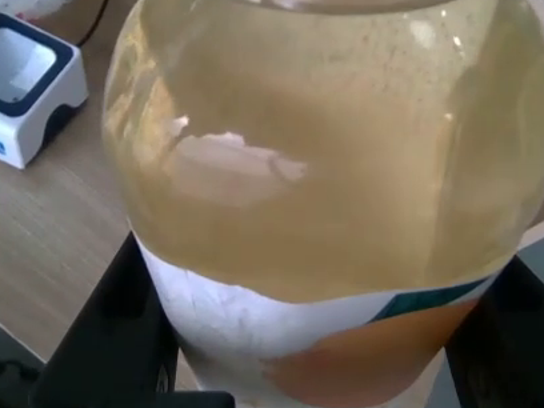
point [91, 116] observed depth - 45 centimetres
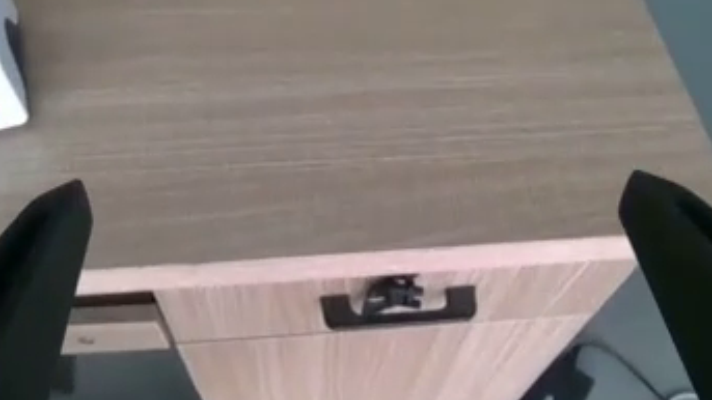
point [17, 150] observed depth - 40 centimetres
